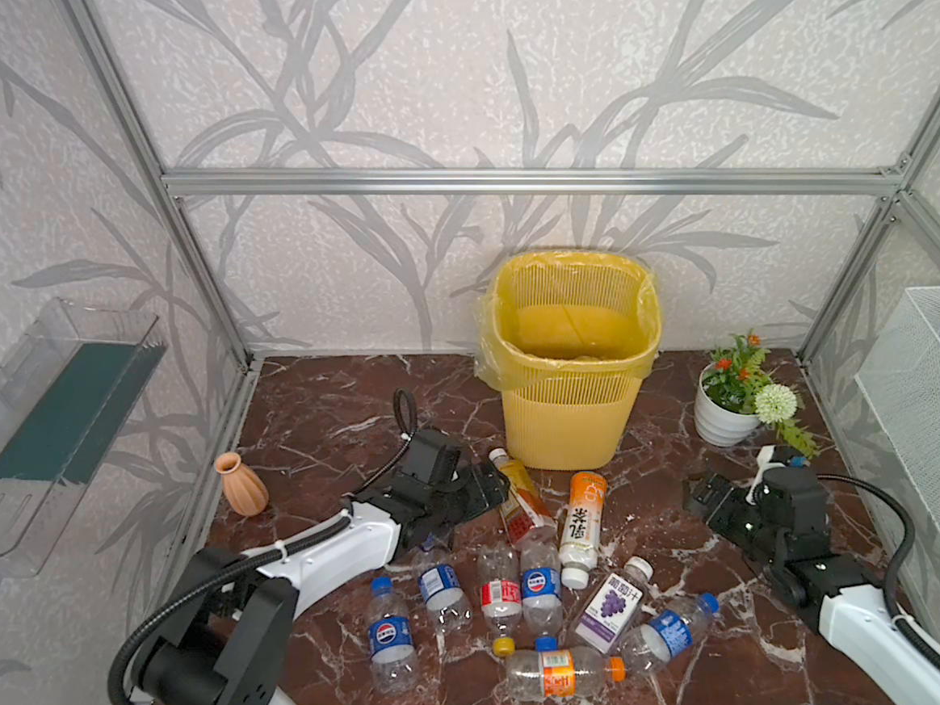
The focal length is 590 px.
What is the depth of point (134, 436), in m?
0.93
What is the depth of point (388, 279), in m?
1.13
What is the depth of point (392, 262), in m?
1.10
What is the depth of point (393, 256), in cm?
109.4
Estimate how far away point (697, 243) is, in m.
1.08
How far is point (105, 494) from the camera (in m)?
0.86
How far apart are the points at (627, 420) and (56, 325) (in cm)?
83.4
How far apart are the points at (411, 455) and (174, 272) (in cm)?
63.2
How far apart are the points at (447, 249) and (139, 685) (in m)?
0.82
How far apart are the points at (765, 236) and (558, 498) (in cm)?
60.0
